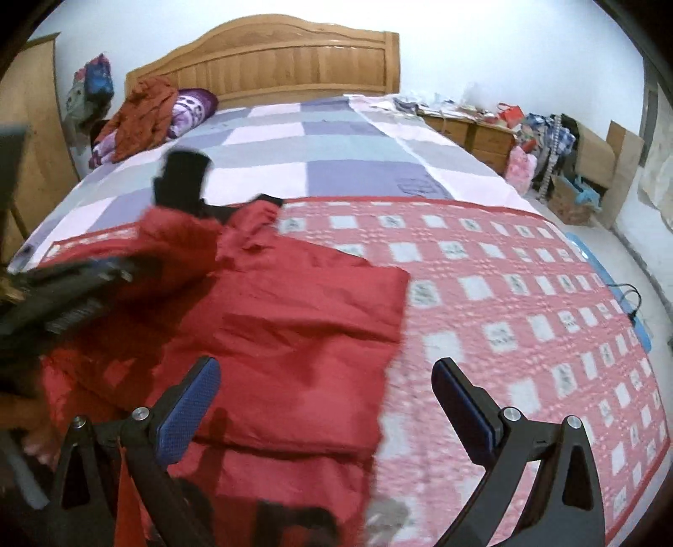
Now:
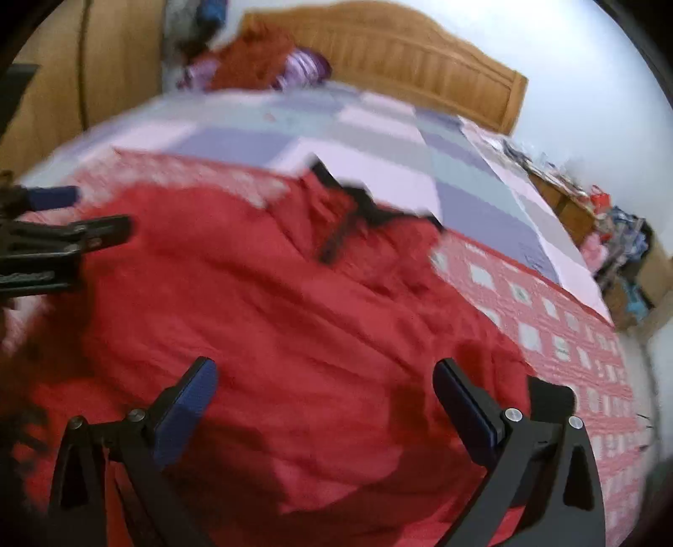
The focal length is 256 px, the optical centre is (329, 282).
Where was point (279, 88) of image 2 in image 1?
[174, 137]
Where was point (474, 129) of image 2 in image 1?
[362, 100]
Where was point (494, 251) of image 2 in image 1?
[362, 197]
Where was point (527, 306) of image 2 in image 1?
[400, 228]
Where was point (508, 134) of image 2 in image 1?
[397, 90]
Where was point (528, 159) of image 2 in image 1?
[422, 105]
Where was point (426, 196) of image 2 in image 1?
[294, 180]
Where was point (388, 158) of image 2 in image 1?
[264, 162]
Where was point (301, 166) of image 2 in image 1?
hidden
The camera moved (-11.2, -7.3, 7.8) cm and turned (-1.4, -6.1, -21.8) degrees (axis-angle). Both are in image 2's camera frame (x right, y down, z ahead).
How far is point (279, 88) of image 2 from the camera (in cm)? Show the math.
In image 1: (174, 137)
Lens distortion: too large to triangulate
Estimated depth ~ 95.6 cm
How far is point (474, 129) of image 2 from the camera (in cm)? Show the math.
In image 1: (362, 100)
Lens distortion: too large to triangulate
Estimated depth ~ 113.9 cm
